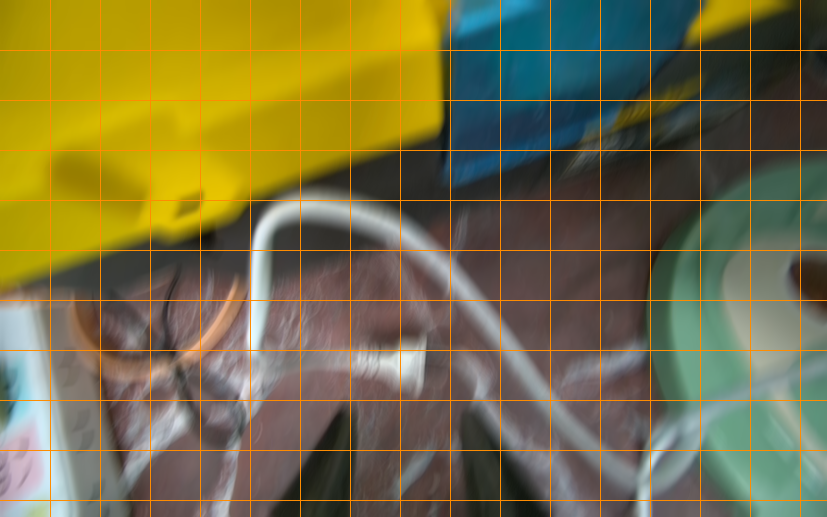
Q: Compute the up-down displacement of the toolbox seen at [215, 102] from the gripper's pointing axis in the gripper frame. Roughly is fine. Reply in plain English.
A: Jog 87 mm up.
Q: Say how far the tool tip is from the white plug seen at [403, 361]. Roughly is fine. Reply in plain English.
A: The fingertips are 79 mm from the white plug seen at [403, 361].
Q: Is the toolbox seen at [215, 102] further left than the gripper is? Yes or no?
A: yes
